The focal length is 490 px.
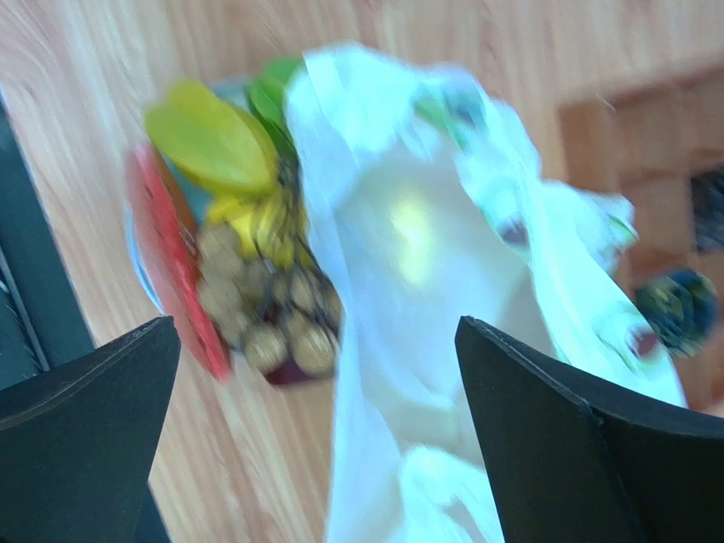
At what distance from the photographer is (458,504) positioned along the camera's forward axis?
1.103ft

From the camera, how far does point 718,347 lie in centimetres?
58.4

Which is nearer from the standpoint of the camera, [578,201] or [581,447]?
[581,447]

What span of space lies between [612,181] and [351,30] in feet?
0.86

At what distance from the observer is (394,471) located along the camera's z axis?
1.116 ft

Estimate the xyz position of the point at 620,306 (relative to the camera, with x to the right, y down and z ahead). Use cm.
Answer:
(16.0, 2.2, 31.6)

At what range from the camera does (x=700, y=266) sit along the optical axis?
1.823ft

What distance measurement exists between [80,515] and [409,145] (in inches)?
6.64

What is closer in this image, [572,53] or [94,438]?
[94,438]

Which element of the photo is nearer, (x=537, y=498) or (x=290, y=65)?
(x=537, y=498)

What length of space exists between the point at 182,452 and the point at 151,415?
27.8 centimetres

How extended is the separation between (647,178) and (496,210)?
0.29m

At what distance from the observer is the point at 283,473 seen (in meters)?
0.40

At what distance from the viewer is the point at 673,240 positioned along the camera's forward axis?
0.51 meters

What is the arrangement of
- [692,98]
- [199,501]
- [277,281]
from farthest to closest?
1. [692,98]
2. [199,501]
3. [277,281]

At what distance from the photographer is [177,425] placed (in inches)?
14.23

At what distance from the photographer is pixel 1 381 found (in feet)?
1.00

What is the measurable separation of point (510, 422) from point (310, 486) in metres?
0.34

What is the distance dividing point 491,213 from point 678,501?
23.2 centimetres

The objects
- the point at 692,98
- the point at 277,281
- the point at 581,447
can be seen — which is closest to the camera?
the point at 581,447

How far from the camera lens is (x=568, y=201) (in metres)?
0.32

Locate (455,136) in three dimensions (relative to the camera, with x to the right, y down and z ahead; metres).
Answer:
(0.039, -0.057, 0.207)

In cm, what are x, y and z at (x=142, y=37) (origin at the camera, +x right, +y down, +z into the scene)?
(-15.0, -16.0, 31.8)
